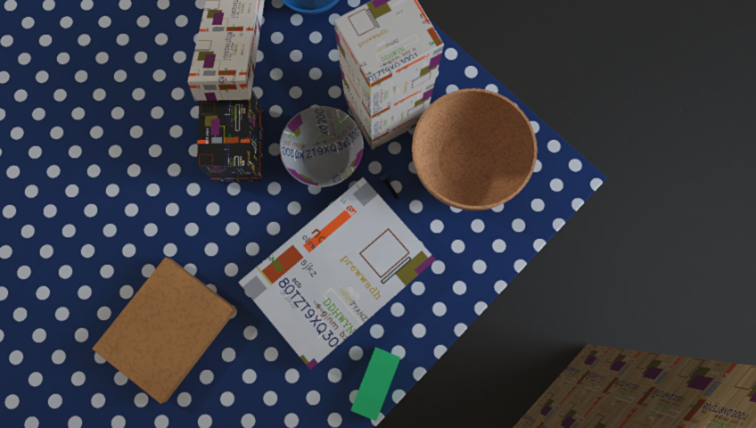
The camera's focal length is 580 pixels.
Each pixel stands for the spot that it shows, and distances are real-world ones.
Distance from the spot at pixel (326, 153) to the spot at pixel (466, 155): 17 cm
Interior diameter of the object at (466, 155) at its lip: 14 cm
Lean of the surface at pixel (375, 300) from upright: 90 degrees
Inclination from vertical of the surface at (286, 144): 23 degrees
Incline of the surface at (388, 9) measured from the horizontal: 0 degrees
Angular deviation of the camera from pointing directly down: 10 degrees
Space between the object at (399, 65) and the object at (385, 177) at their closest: 4 cm
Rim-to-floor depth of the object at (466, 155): 6 cm
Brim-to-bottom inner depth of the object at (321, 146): 4 cm
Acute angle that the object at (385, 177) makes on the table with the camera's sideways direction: 57 degrees
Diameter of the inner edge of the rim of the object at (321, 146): 10 cm
